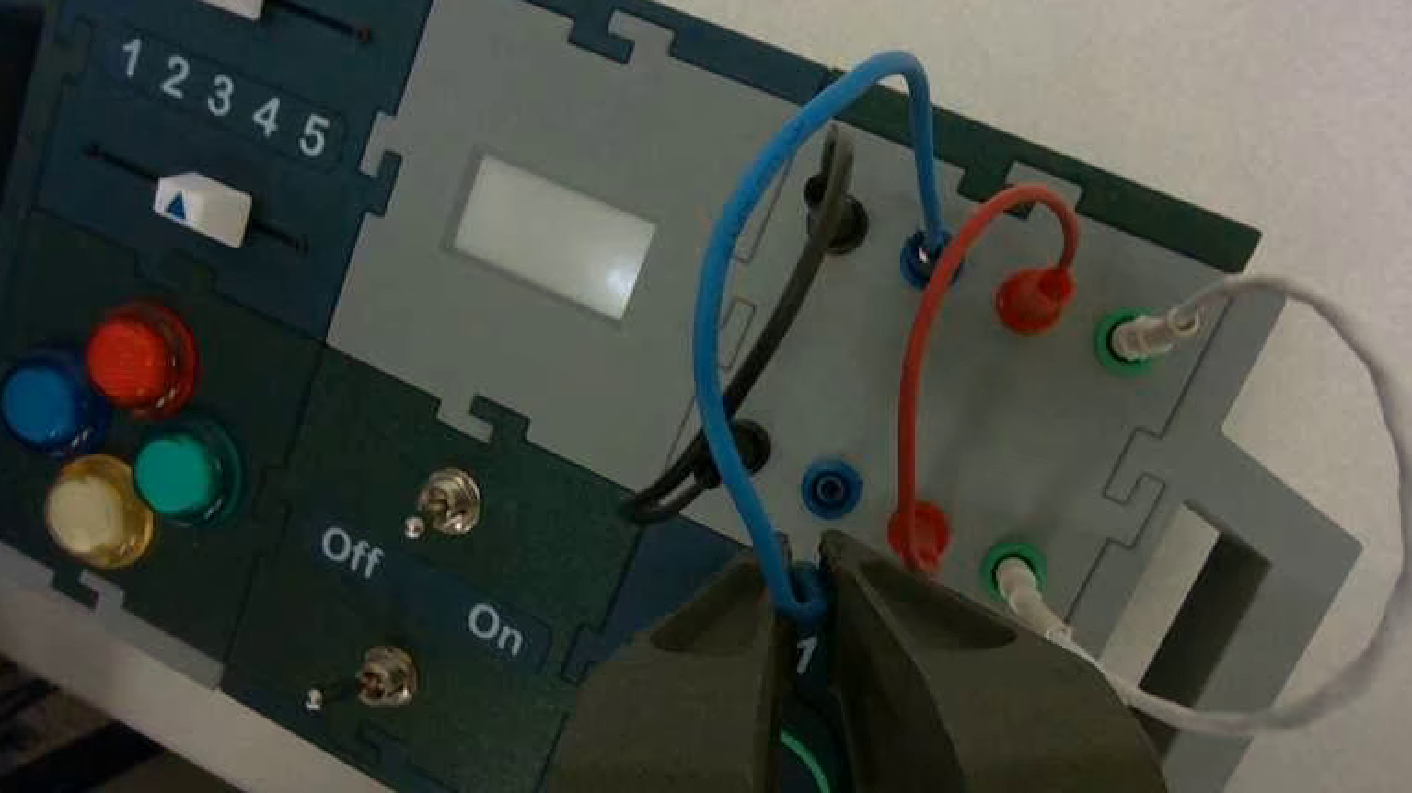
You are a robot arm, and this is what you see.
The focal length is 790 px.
[INFO] the empty blue socket distance from lens: 18 cm
